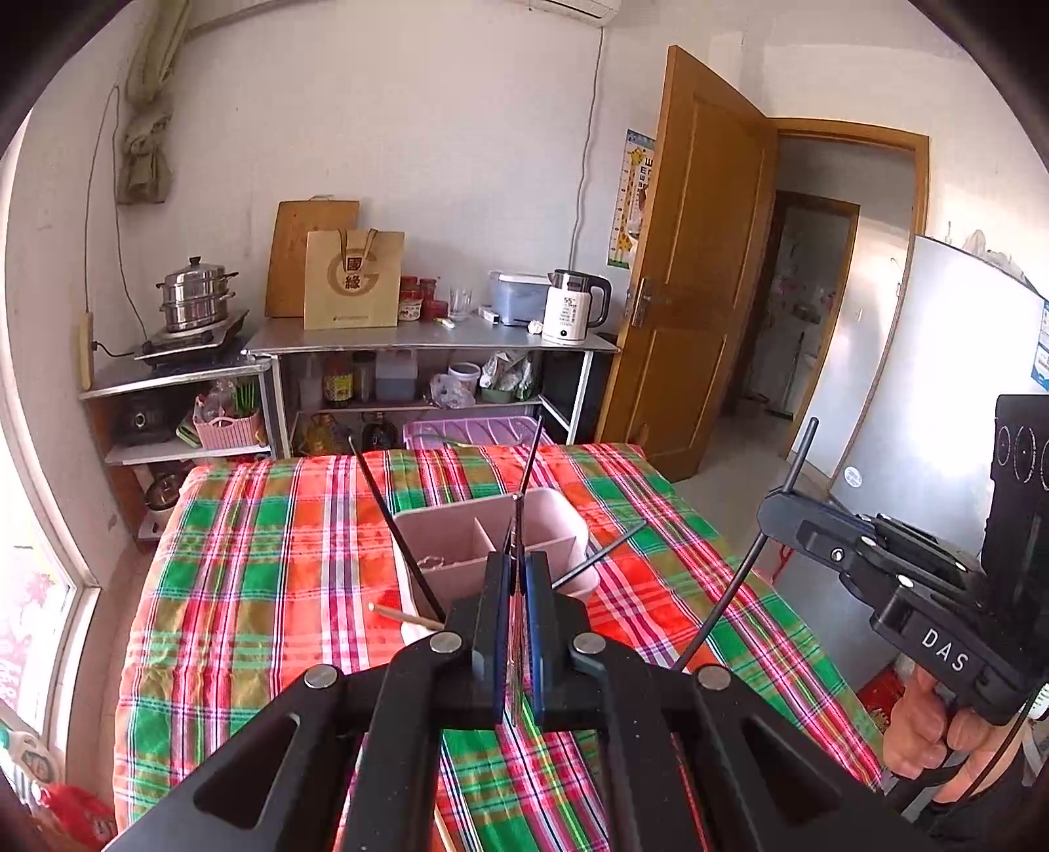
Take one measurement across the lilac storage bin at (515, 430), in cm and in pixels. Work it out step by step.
True size ≈ 49.9 cm
Edges: (403, 434), (534, 430)
Apparent size = √((534 - 403)² + (434 - 430)²) = 131 px
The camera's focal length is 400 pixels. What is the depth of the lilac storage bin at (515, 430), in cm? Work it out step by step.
Depth = focal length × true size / apparent size = 400 × 49.9 / 131 = 152.4 cm
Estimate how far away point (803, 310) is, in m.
3.01
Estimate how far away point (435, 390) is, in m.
1.52
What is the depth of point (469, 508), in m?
0.33
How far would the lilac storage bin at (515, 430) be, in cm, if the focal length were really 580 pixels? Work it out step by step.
Depth = focal length × true size / apparent size = 580 × 49.9 / 131 = 220.9 cm
